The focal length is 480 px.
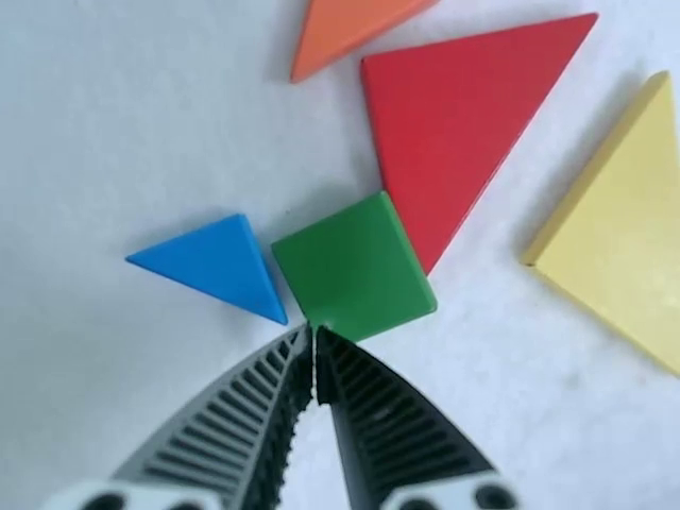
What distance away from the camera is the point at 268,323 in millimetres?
137

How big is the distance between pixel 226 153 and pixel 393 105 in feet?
0.152

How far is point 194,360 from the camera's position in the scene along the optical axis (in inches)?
5.44

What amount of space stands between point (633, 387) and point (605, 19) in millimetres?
107

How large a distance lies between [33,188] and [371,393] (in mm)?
103

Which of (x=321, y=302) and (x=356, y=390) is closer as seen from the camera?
(x=356, y=390)

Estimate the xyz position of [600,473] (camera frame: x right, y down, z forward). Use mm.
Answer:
(85, 70, 152)

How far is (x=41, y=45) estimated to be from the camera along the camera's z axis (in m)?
0.125

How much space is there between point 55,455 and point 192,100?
10.9 cm

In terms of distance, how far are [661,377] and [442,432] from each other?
3.82 inches

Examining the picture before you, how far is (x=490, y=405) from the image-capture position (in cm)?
14.6

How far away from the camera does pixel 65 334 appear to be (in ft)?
0.443

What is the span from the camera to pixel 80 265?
133 millimetres

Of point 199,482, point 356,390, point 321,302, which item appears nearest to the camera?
point 199,482

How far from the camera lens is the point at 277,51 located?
0.422ft

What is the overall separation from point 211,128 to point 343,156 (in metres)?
0.036

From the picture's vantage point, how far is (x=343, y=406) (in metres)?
0.101

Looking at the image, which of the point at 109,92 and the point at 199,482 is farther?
the point at 109,92

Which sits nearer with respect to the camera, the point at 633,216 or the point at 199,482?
the point at 199,482

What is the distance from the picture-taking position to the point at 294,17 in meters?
0.128

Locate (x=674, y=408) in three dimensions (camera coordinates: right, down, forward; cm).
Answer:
(10.7, 5.0, 15.0)

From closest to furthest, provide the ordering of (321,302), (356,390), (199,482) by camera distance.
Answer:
(199,482), (356,390), (321,302)

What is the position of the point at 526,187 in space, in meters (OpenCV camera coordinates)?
(0.056, -0.017, 0.137)
